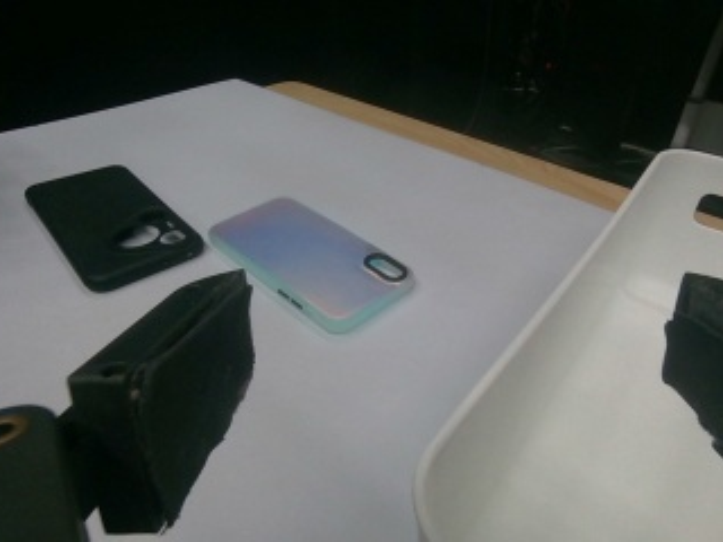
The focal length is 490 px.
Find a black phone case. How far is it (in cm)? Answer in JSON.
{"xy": [120, 233], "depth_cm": 34.3}
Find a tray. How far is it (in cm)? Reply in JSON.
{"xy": [570, 457], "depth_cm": 22.7}
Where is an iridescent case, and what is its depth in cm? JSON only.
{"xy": [337, 278], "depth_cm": 32.8}
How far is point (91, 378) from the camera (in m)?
0.060
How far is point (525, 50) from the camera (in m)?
1.923
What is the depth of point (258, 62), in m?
1.439
